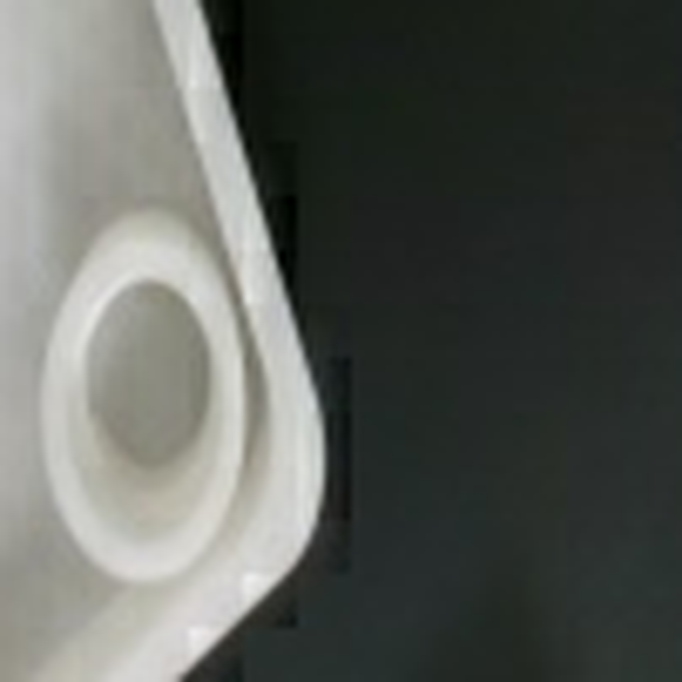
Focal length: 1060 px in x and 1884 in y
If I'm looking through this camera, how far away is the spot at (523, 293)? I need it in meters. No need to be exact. 0.22 m
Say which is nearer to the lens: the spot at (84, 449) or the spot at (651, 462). the spot at (84, 449)
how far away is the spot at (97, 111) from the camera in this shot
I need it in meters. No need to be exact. 0.20 m
